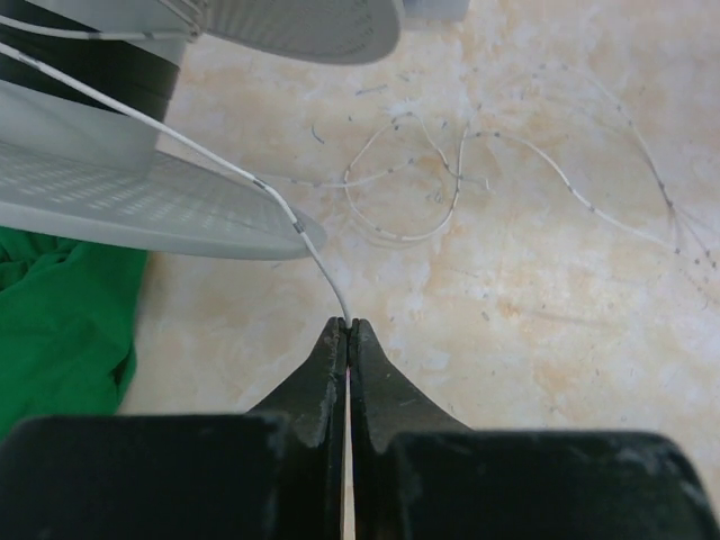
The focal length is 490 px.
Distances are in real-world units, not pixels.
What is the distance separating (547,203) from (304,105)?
0.190 meters

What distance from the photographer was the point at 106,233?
7.9cm

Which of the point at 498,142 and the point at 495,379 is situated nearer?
the point at 495,379

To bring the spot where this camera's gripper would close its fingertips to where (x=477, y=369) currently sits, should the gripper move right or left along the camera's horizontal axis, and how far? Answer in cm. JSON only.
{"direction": "right", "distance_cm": 7.4}

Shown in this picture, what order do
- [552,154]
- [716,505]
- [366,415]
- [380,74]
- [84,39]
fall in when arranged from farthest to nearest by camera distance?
[380,74] → [552,154] → [716,505] → [84,39] → [366,415]

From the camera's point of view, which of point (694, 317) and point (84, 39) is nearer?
point (84, 39)

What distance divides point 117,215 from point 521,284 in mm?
269

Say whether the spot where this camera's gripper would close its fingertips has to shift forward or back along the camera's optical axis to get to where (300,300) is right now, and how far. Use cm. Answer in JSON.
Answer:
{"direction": "forward", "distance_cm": 16.9}

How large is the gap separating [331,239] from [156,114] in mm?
196

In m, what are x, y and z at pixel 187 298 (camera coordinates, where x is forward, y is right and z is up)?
(0.324, -0.116, -0.019)

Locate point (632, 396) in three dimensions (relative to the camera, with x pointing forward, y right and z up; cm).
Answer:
(28.6, 16.0, -7.4)

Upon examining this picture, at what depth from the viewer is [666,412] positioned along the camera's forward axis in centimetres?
28.2

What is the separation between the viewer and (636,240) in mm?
315

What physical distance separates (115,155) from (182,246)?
0.054 metres

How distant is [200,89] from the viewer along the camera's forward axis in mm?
378

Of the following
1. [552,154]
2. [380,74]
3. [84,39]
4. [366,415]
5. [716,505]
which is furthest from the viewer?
[380,74]

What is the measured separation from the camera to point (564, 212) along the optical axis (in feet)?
1.065

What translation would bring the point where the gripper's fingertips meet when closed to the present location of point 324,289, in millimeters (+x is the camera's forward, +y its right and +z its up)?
(170, -20, 6)

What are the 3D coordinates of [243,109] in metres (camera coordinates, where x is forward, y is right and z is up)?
(0.369, -0.089, 0.123)

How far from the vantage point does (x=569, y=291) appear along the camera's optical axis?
0.308 meters

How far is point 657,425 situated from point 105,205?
1.007ft

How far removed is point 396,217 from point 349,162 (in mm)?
55

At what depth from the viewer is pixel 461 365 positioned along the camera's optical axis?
298mm

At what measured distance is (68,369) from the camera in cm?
27.5

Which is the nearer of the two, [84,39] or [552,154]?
[84,39]

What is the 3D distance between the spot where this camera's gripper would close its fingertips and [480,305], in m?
0.179

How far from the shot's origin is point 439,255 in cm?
32.1
